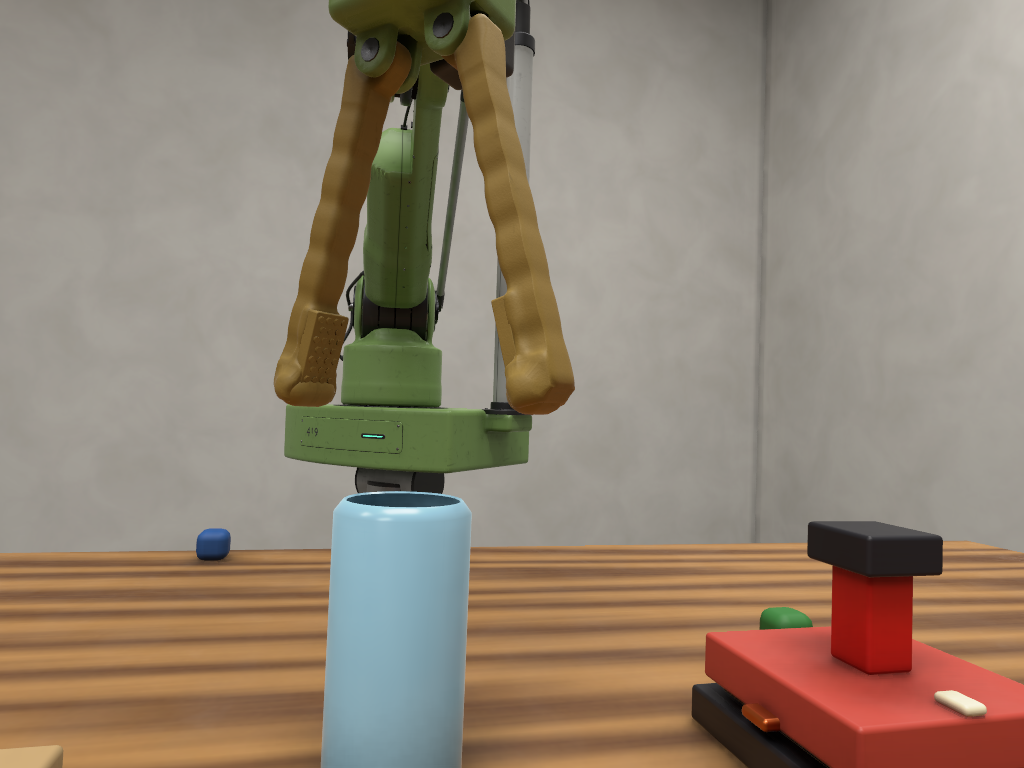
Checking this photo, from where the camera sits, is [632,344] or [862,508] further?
[632,344]

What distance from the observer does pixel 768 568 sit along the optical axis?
24.77 inches

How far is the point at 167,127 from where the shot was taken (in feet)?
11.046

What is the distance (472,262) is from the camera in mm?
3734

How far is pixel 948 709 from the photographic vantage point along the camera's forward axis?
233mm

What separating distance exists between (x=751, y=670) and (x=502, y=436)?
0.907 metres

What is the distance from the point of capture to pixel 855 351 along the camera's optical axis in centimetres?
338.2

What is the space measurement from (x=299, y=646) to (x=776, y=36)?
15.667 feet

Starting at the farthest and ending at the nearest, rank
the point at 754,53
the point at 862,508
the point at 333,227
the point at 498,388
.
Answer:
the point at 754,53, the point at 862,508, the point at 498,388, the point at 333,227

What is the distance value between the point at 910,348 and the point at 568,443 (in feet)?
5.827

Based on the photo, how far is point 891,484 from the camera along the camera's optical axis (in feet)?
10.240

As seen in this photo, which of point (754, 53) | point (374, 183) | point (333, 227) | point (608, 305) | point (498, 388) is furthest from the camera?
point (754, 53)

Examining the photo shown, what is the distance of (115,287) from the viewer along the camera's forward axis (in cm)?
328.6

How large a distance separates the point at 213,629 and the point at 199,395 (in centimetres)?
327.9

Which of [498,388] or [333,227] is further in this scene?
[498,388]

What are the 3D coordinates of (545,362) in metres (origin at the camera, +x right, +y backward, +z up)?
(0.011, -0.213, 0.007)

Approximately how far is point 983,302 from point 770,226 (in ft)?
5.188

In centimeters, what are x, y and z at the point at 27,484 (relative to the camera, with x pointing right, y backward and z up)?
(-231.5, -316.7, -48.0)

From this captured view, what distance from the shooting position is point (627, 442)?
393.2 cm

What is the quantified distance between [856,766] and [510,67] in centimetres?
29.2

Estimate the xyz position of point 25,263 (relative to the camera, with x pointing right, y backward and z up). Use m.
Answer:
(-2.344, -3.193, 0.581)

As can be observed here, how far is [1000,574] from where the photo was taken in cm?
64.2

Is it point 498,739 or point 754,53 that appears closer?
point 498,739
